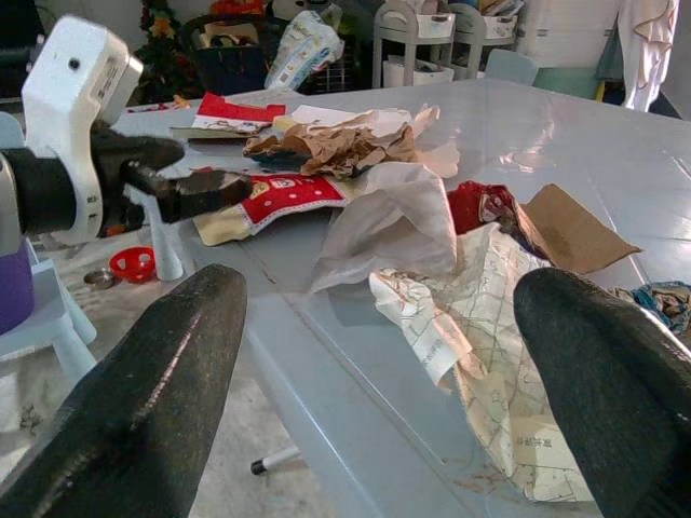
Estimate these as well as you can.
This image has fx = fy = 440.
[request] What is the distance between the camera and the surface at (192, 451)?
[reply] about 6.9 cm
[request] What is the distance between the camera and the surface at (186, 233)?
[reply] about 31.2 cm
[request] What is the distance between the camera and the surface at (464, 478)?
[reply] about 16.6 cm
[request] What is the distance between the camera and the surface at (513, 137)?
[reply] about 56.2 cm
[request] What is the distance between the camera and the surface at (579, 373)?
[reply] about 7.7 cm
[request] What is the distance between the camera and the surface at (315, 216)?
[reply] about 34.6 cm
